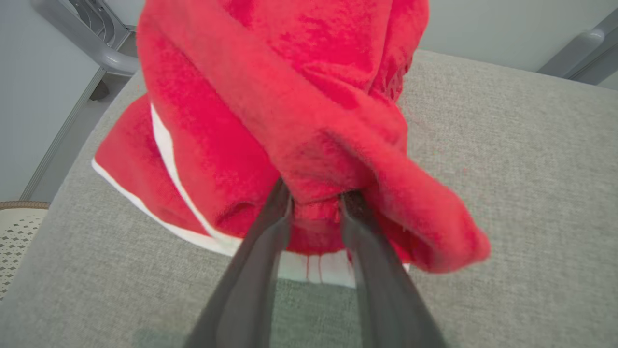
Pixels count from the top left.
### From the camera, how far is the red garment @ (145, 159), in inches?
4.4 inches.

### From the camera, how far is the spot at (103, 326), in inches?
4.0 inches.

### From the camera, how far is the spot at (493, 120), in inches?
5.0 inches.

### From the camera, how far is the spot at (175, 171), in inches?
4.0 inches.

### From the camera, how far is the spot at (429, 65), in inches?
5.9 inches.

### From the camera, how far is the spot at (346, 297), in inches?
3.8 inches.

